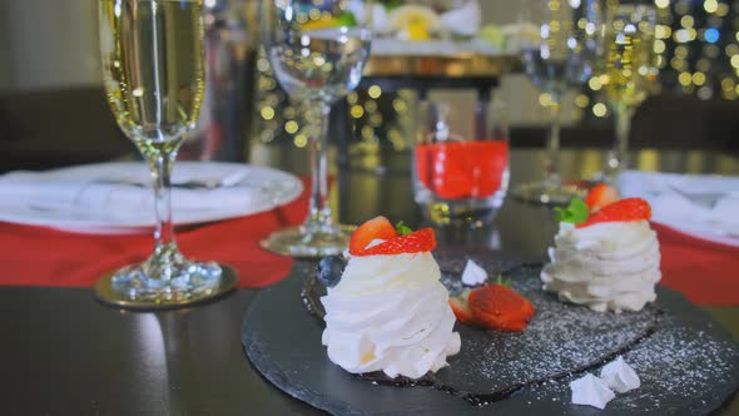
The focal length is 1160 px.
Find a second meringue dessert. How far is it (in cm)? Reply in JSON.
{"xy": [390, 305], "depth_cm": 51.1}
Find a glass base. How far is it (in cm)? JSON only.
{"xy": [165, 282], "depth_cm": 63.4}
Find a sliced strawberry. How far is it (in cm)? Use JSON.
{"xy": [403, 244], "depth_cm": 51.8}
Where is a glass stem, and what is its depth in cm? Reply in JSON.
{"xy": [162, 216], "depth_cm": 66.0}
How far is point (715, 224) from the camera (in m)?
0.748
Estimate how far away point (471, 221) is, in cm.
82.0
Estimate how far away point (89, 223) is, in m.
0.742
